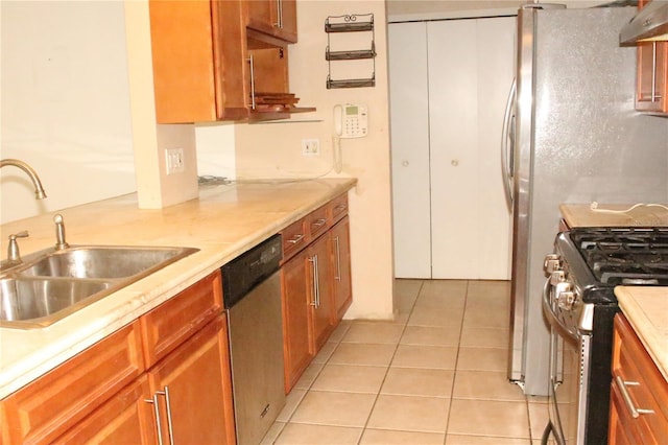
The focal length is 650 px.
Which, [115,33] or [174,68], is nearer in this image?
[174,68]

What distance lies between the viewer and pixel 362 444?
2537 mm

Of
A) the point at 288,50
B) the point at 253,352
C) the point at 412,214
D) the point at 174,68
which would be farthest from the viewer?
the point at 412,214

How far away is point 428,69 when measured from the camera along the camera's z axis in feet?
15.0

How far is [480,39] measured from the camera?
4.46 meters

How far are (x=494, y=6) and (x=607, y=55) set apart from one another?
189 cm

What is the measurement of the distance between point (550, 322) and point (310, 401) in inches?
47.9

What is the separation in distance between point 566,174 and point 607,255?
2.97ft

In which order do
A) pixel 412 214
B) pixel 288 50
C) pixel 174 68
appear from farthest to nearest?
pixel 412 214 → pixel 288 50 → pixel 174 68

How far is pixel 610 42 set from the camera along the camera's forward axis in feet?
8.59

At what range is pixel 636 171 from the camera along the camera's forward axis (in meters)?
2.68

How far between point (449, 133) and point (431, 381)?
82.7 inches

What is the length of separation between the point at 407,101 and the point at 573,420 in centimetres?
315

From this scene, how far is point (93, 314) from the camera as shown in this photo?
1.39m

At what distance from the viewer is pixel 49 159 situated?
4.05 m

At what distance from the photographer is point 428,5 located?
167 inches

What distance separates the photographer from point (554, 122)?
2.70 meters

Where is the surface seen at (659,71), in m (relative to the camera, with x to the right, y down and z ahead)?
(1.13, -0.53, 2.27)

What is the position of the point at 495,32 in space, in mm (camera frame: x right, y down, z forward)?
(1097, -1288, 4438)

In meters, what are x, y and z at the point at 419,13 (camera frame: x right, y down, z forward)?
(0.58, -1.44, 4.48)

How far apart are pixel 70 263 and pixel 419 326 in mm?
2286

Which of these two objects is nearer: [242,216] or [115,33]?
[242,216]

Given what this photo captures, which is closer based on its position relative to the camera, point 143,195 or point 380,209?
point 143,195
